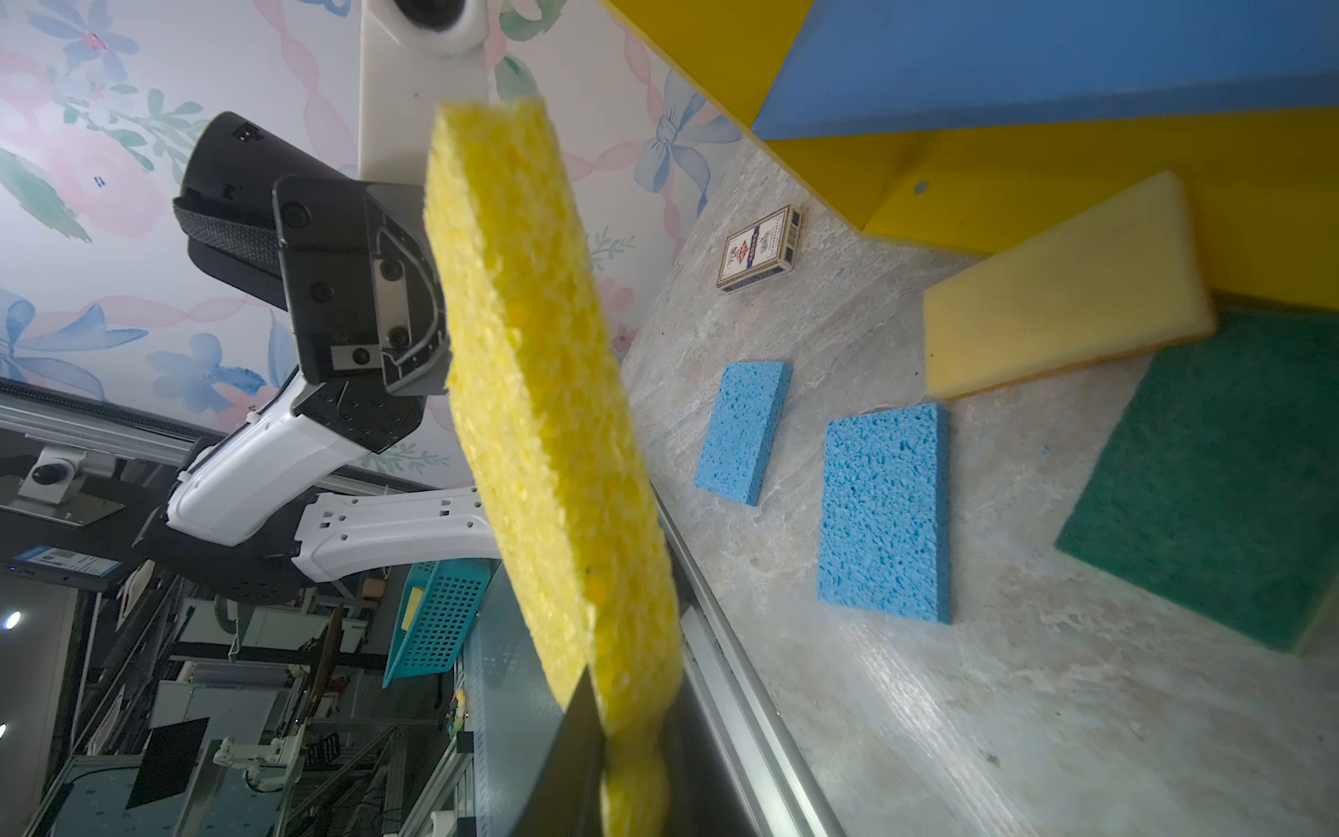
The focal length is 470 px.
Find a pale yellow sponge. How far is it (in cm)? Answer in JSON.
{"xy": [1065, 290], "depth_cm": 23.4}
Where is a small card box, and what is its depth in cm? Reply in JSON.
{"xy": [761, 248], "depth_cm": 47.0}
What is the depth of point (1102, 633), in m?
0.212
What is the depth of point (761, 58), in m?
0.295
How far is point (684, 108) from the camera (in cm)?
61.2
